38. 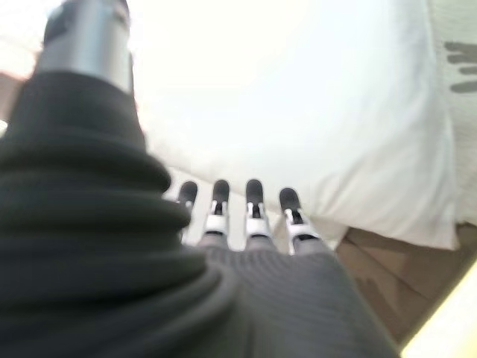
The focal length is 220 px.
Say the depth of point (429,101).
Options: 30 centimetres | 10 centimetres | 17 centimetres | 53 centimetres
30 centimetres
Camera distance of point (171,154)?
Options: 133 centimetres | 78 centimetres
78 centimetres
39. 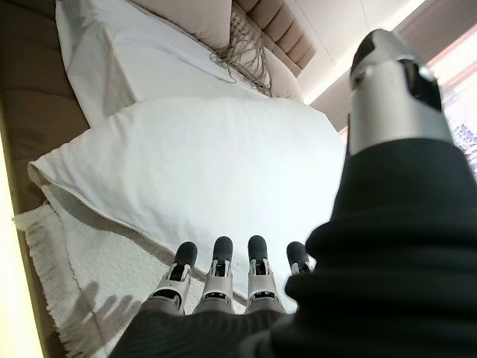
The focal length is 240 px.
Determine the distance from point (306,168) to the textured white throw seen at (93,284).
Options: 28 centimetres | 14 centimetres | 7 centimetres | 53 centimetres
53 centimetres
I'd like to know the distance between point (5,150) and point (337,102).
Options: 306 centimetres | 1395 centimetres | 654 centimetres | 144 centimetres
306 centimetres
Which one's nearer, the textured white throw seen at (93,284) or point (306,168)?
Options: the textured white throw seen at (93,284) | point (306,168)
the textured white throw seen at (93,284)
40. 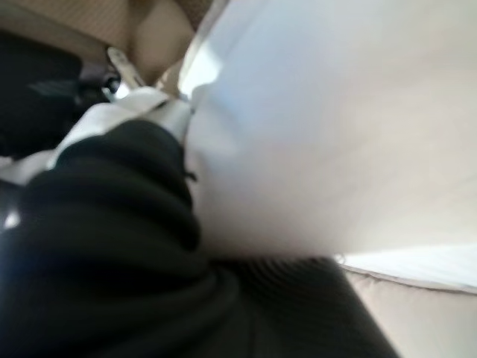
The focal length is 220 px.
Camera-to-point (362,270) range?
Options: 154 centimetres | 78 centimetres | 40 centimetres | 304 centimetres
78 centimetres
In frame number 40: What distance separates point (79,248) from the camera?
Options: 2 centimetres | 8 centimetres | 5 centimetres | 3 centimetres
5 centimetres
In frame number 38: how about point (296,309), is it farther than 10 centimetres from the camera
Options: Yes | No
No
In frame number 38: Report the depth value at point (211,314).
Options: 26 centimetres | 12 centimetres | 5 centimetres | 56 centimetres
5 centimetres
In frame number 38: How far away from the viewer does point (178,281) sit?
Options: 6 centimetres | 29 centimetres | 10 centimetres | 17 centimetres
6 centimetres
